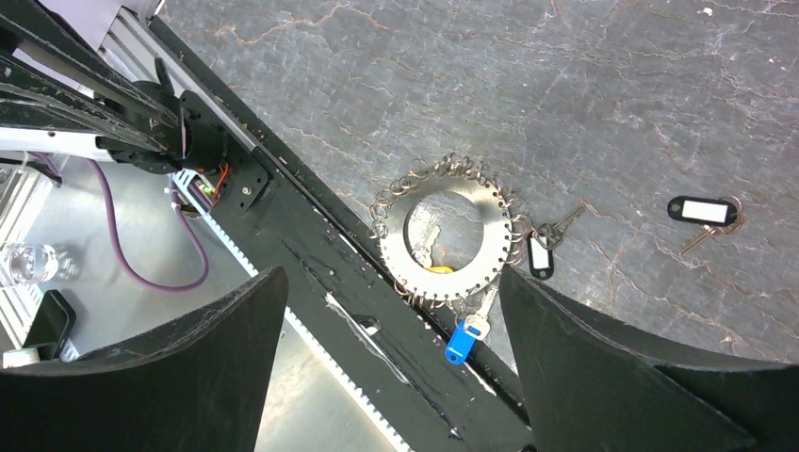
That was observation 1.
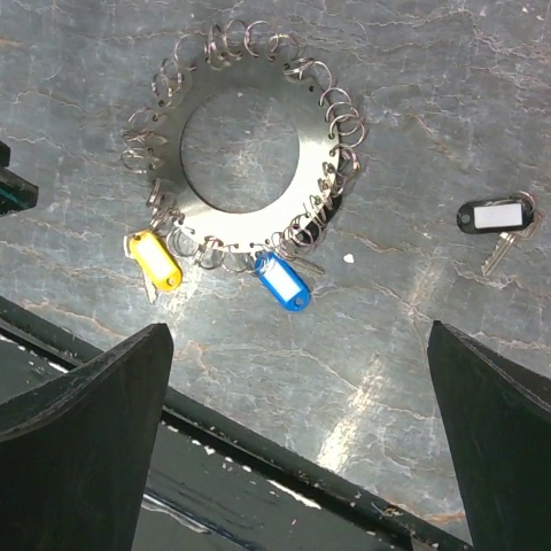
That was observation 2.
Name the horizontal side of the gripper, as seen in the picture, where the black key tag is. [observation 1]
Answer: right
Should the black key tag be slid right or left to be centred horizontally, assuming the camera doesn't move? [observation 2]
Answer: left
